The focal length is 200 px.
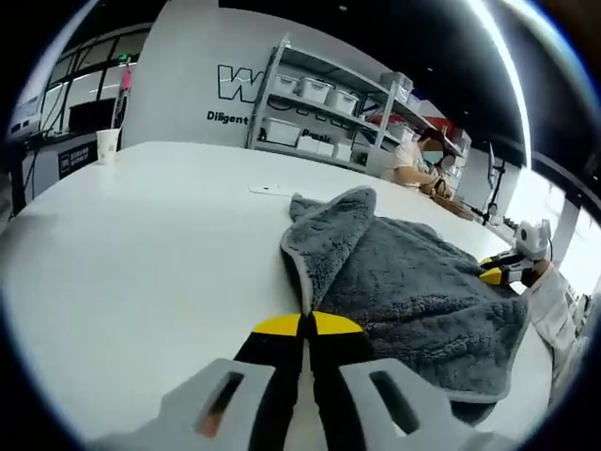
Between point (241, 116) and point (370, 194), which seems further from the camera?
point (241, 116)

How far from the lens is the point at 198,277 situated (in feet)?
0.42

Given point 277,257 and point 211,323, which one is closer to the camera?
point 211,323

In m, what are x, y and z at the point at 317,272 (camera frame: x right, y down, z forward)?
(0.010, 0.036, 0.148)

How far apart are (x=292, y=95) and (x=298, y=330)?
2098 millimetres

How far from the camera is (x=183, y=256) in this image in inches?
5.67

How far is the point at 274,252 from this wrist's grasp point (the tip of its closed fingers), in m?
0.07

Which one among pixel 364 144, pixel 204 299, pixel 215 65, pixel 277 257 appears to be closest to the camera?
pixel 204 299

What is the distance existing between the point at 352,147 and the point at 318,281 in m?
2.94

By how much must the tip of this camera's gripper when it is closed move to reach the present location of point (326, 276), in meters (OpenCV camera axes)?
(0.019, -0.012, 0.021)

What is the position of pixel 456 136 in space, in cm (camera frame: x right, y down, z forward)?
(381.7, -222.4, 350.8)

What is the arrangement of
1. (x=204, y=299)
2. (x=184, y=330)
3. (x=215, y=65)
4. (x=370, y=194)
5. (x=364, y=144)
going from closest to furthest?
1. (x=184, y=330)
2. (x=204, y=299)
3. (x=370, y=194)
4. (x=215, y=65)
5. (x=364, y=144)

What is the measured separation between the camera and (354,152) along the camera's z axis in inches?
109.62

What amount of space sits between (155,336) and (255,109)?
2550 millimetres

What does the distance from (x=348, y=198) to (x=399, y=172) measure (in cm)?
128.1

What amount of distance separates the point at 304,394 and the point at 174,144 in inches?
34.01

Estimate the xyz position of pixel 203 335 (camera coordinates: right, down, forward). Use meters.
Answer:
(-0.058, 0.063, 0.091)

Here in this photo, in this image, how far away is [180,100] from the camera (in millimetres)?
1663

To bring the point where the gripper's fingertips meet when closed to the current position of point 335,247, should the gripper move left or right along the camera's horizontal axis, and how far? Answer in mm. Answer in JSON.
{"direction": "right", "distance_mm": 30}

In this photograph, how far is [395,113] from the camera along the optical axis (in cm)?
275.0

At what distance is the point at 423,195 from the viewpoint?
1207 mm

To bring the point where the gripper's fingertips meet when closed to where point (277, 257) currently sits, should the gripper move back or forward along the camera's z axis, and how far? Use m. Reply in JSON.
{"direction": "forward", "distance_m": 0.057}

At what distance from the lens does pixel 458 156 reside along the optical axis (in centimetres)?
347.4

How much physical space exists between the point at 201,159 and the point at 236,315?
0.49 metres

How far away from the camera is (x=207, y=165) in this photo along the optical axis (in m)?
0.42

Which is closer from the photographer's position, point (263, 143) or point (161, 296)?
point (161, 296)

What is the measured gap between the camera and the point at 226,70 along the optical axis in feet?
5.70
